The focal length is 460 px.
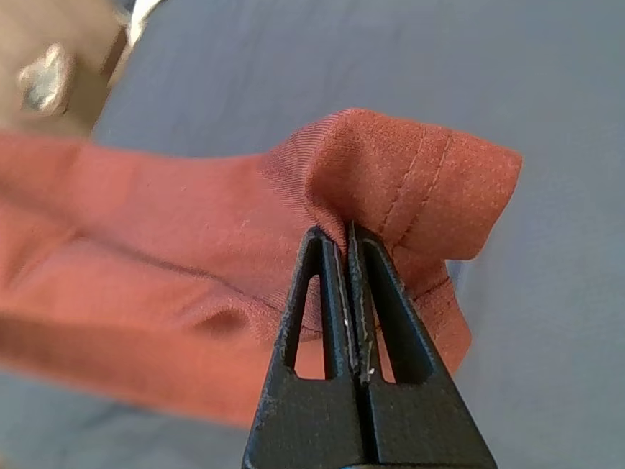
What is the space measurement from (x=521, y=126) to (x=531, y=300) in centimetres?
18.3

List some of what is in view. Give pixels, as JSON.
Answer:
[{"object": "stitched leg hem", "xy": [411, 185]}]

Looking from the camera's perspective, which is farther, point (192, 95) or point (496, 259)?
point (192, 95)

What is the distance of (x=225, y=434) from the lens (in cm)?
48.4

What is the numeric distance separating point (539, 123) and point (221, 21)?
46.5cm

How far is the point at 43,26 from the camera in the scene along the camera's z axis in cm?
108.2

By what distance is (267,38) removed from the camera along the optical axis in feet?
2.11

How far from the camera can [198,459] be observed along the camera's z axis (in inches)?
19.23

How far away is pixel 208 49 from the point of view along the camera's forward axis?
2.209ft

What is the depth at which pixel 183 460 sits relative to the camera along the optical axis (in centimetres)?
49.3

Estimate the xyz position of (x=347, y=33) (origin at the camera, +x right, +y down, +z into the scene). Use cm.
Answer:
(4.4, -25.9, 60.0)

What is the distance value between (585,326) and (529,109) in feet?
0.75

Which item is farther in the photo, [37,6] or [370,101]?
[37,6]

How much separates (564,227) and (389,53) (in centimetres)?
28.8

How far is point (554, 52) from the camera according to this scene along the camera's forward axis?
505mm

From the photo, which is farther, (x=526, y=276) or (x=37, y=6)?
(x=37, y=6)

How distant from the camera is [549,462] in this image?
15.44 inches

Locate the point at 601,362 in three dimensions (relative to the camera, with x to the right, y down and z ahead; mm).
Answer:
(251, 111, 403)
